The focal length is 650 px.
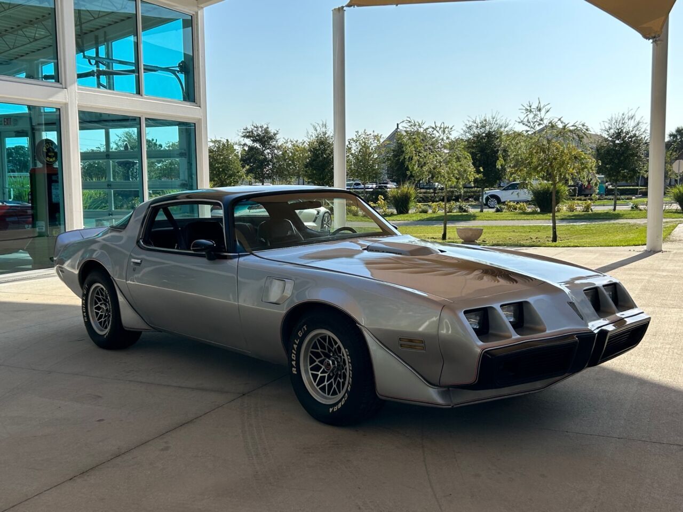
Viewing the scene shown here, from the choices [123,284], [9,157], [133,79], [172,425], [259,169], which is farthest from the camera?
[259,169]

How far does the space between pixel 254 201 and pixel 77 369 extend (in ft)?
6.49

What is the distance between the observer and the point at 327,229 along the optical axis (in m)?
5.00

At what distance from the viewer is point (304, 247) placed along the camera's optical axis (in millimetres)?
4562

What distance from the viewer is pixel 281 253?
4398 millimetres

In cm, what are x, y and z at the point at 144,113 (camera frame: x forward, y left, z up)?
(1223, 373, 270)

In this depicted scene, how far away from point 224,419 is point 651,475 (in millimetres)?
2360

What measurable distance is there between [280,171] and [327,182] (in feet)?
38.1

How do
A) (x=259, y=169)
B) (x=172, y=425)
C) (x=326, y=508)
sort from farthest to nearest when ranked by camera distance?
(x=259, y=169) → (x=172, y=425) → (x=326, y=508)

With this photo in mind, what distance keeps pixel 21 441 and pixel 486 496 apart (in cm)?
258

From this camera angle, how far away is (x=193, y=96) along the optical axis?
528 inches

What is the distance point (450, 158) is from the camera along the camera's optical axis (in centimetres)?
2006

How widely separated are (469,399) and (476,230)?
12.0m

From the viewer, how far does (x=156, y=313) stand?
5.04 metres

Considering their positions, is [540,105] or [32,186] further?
[540,105]

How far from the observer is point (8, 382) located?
15.8 ft

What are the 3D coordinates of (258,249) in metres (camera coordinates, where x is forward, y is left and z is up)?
(4.50, 0.58, 0.04)

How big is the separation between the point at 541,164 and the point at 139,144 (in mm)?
10366

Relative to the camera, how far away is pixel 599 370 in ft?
16.0

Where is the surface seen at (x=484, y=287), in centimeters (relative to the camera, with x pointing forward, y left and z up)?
(356, -79, -17)

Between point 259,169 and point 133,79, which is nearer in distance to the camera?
point 133,79

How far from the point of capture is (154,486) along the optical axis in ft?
10.1

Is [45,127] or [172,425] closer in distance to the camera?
[172,425]
